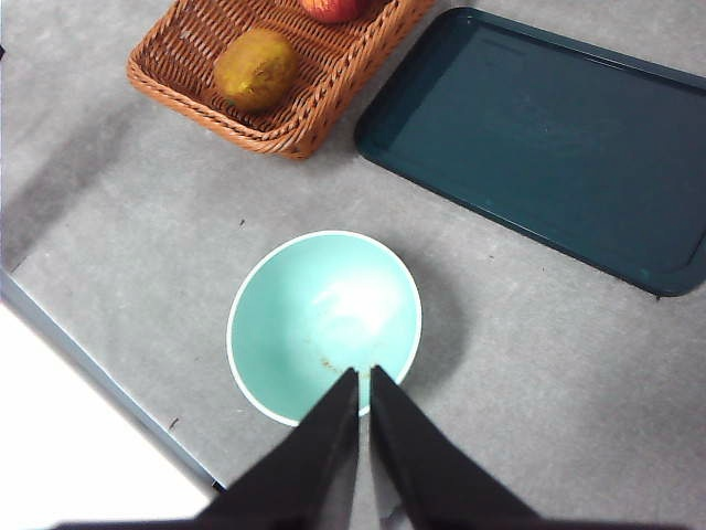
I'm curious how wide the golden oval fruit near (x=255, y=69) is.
6.9 cm

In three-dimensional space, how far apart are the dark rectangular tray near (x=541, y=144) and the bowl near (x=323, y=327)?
20.6 cm

